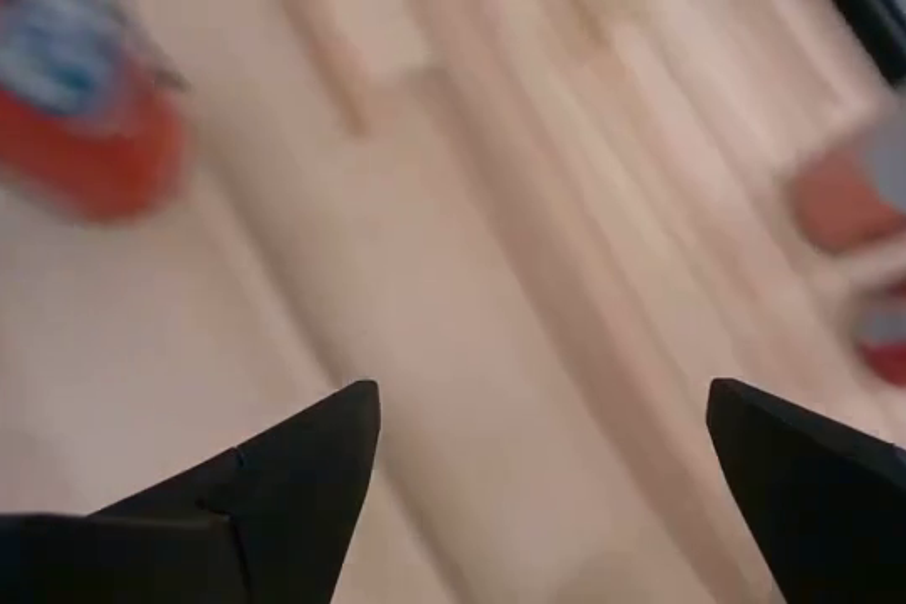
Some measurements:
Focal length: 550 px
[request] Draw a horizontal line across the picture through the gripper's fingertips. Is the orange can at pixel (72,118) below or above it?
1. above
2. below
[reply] 1
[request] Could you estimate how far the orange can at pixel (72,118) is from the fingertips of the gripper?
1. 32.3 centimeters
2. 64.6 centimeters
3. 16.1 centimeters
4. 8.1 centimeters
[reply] 3
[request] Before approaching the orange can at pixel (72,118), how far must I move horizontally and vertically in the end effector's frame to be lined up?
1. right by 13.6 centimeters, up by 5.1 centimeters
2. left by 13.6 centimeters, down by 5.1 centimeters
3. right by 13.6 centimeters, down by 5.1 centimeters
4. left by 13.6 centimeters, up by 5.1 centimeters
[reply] 4
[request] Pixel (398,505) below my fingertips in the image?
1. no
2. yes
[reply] 2
